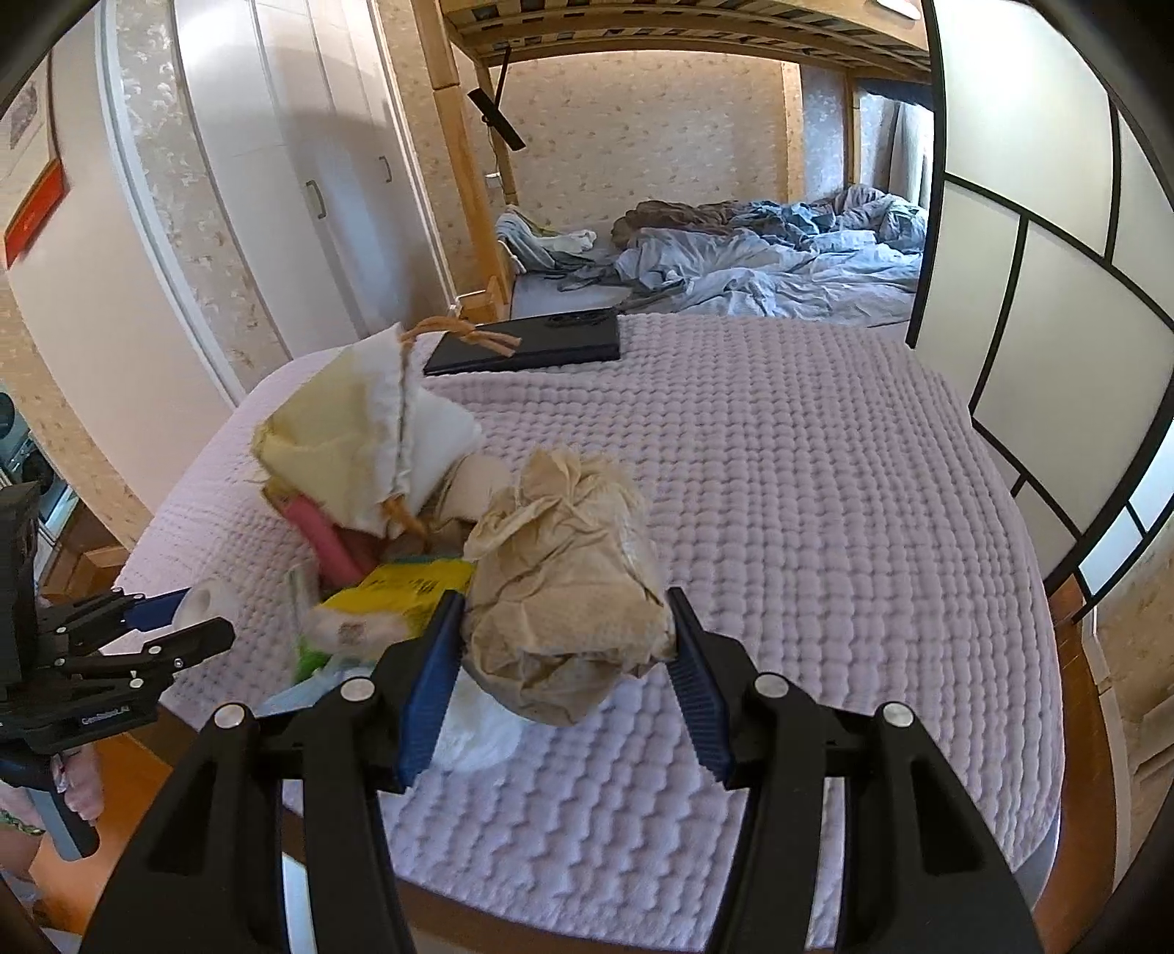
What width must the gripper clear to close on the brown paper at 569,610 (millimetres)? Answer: 48
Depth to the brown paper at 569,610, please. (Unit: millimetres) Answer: 95
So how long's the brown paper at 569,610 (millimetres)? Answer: 71
